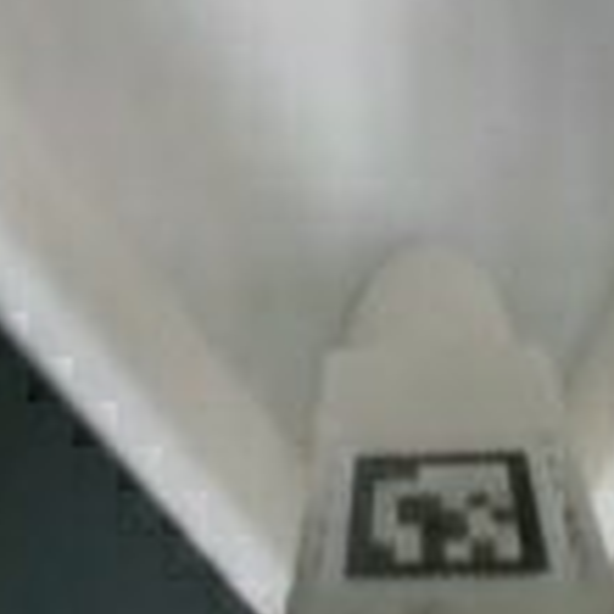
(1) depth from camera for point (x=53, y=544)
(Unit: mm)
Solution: 175
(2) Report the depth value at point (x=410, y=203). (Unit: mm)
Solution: 157
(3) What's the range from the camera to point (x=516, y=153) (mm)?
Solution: 153
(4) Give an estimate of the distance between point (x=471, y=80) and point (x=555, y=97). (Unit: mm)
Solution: 15
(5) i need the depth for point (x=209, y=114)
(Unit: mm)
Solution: 158
